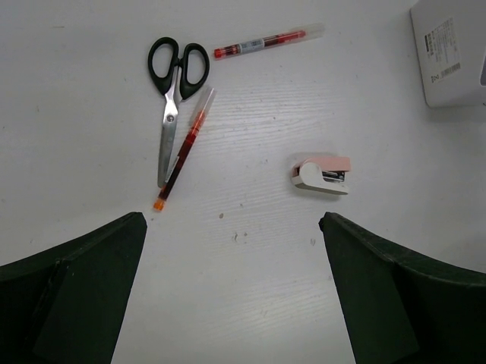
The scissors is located 21.4 cm from the end effector's fingertips.
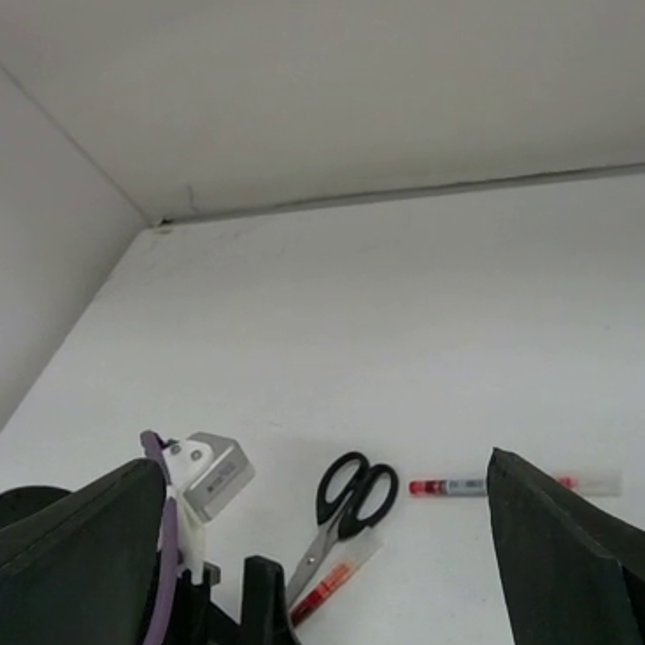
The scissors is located 35.3 cm from the end effector's fingertips.
